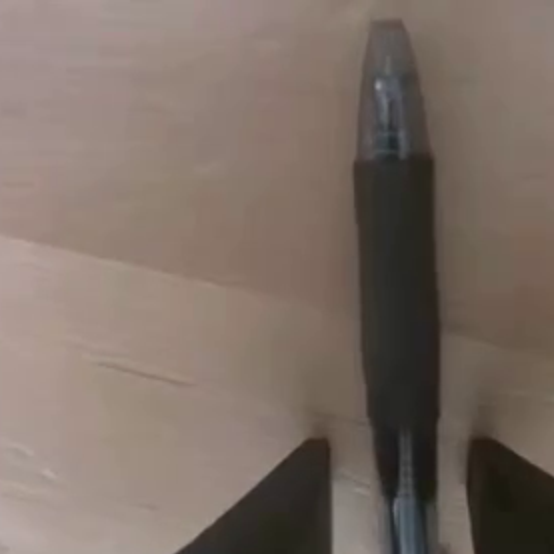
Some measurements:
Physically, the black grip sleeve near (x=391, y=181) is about 0.037 metres in length.
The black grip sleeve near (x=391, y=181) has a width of 0.010 metres.
